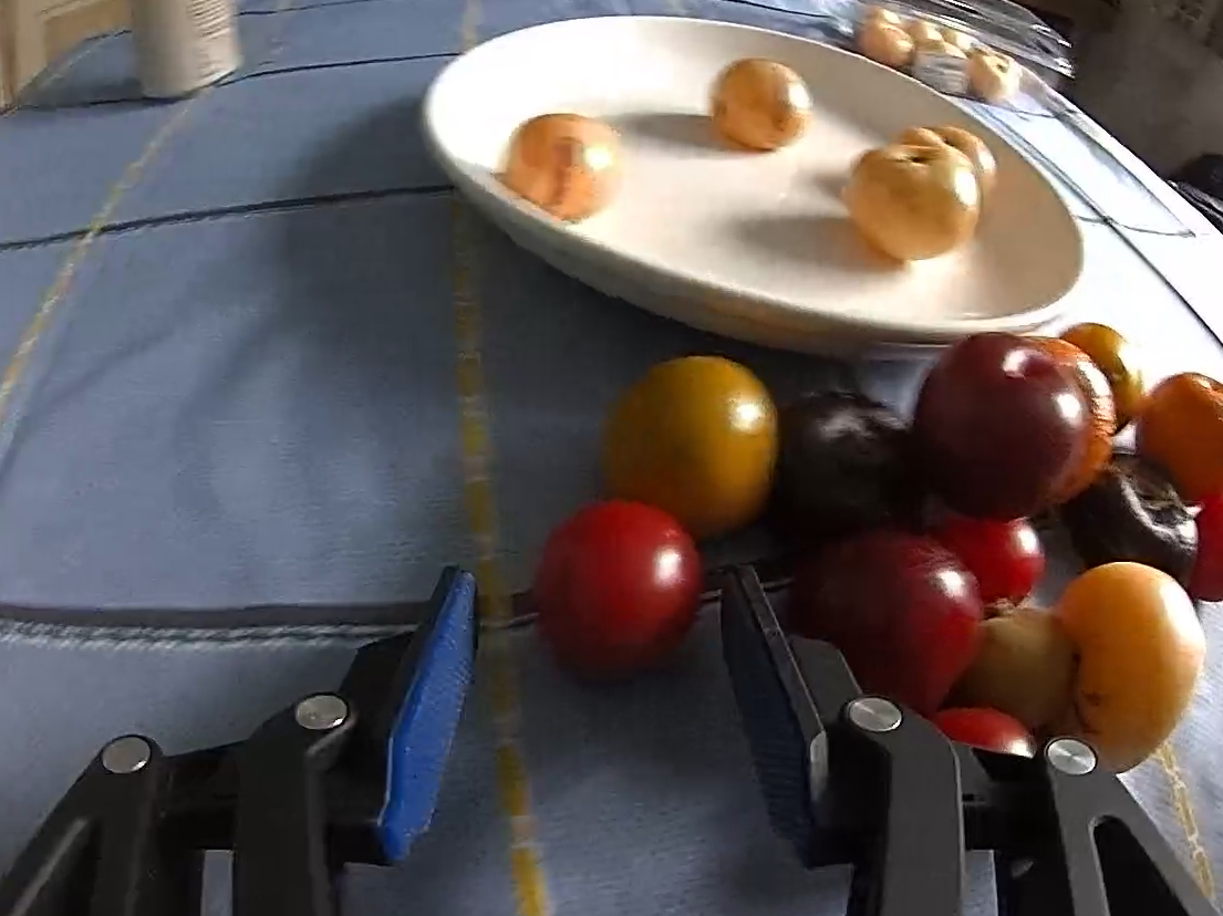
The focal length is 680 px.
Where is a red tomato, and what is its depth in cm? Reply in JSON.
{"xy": [617, 585], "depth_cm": 11.2}
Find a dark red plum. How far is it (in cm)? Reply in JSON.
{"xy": [1003, 423], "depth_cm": 11.6}
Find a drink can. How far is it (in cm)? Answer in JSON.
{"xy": [185, 19], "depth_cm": 27.3}
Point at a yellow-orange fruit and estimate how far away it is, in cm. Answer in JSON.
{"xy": [691, 441], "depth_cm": 12.8}
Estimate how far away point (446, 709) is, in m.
0.095
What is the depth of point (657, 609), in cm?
11.3
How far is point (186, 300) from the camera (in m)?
0.189
